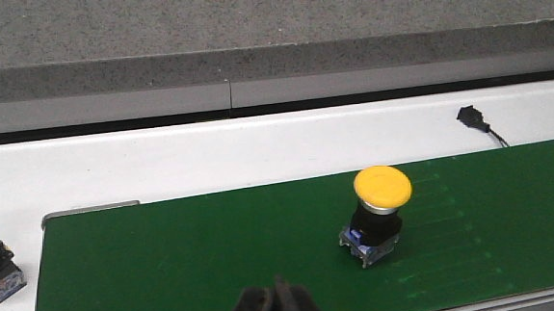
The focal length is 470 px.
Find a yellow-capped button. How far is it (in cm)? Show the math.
Position in the image: (382, 185)
Edges: (355, 186), (411, 186)
Apparent size = 411 − 355 = 56 px
Real size ≈ 3.7 cm
Distance = focal length × real size ÷ apparent size = 470 × 3.7 ÷ 56 = 31.1 cm
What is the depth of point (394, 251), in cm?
37.1
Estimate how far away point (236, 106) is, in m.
0.588
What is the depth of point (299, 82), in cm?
57.4
